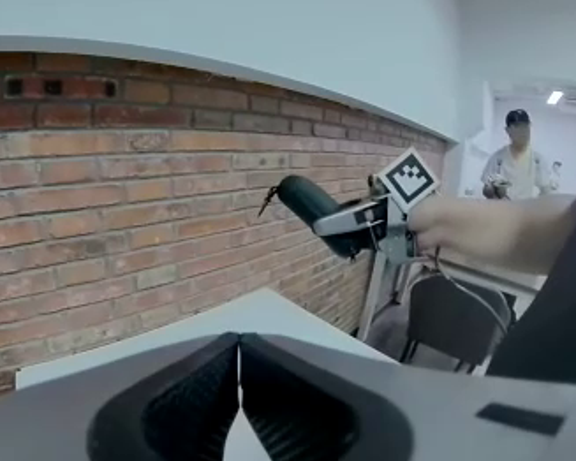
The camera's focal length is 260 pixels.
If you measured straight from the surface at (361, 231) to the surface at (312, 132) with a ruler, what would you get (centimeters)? Close to 66.1cm.
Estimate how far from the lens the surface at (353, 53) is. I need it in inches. Around 32.0in.
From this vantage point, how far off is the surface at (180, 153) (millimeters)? Looks like 603mm.
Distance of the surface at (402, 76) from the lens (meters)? 1.163m.
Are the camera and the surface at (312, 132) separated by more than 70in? No
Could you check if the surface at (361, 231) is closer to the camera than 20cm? No
